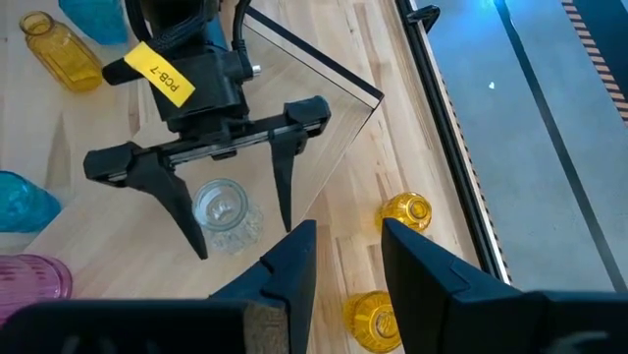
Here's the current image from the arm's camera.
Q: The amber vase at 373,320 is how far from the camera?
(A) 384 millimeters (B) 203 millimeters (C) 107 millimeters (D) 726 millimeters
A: A
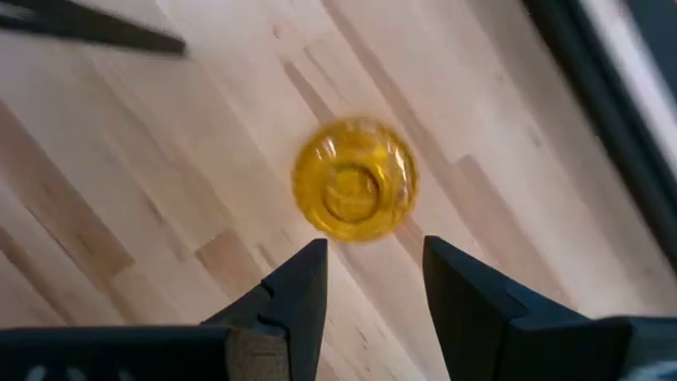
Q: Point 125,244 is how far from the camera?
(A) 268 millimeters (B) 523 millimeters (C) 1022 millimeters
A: A
